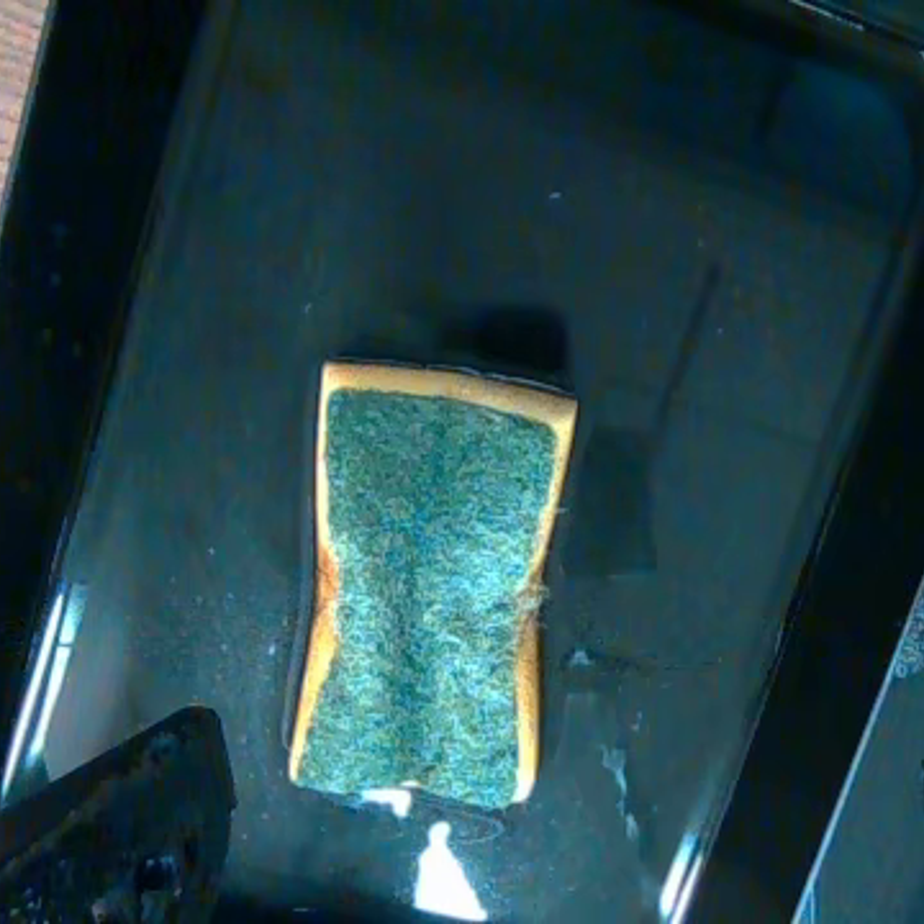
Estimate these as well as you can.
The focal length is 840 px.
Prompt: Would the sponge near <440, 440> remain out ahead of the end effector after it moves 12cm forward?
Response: nope

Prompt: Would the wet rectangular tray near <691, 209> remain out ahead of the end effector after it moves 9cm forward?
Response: yep

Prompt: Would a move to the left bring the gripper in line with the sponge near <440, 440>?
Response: yep

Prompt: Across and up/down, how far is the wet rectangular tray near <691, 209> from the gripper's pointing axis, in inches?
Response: right by 1.0in, up by 1.6in

